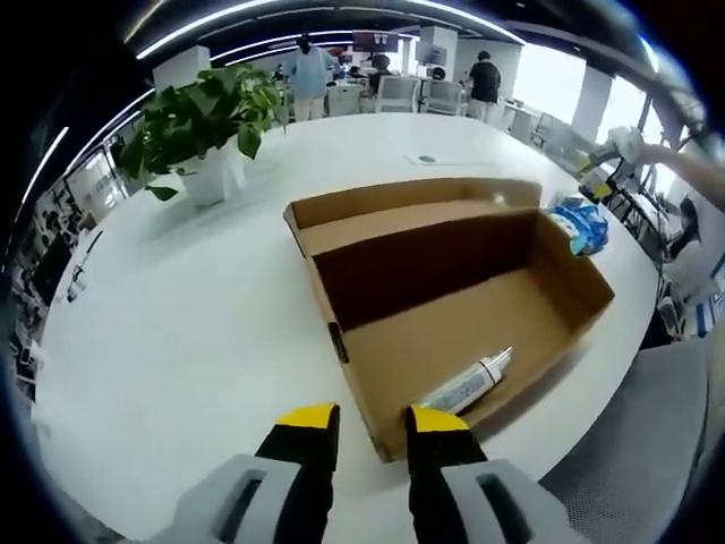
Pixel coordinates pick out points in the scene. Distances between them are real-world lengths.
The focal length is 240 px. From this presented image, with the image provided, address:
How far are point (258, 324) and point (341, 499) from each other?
199mm

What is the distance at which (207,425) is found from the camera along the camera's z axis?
17.4 centimetres

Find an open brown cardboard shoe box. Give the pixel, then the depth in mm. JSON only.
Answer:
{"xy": [453, 285], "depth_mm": 276}

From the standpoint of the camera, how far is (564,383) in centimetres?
20.1

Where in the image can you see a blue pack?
(580, 223)

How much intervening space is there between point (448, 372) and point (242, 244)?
0.330m

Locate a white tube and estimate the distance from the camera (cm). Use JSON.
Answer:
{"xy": [467, 384], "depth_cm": 18.1}

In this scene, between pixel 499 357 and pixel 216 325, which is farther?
pixel 216 325

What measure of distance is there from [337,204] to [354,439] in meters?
0.284

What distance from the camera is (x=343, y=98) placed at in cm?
209.8

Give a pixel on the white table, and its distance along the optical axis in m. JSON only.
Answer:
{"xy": [193, 328], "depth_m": 0.237}

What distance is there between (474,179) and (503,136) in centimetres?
77.4

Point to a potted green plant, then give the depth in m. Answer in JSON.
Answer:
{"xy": [203, 126], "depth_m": 0.235}

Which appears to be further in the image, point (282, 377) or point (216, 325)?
point (216, 325)

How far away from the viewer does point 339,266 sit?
197 mm

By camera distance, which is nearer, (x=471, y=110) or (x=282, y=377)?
(x=282, y=377)

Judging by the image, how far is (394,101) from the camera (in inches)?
75.19

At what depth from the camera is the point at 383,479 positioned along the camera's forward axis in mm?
160

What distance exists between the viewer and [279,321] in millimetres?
248

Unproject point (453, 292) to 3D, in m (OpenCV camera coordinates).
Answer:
(0.094, -0.003, 0.270)

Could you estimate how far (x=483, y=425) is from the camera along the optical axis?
186mm

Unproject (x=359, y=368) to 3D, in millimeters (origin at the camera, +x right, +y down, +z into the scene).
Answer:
(-13, 68, 217)
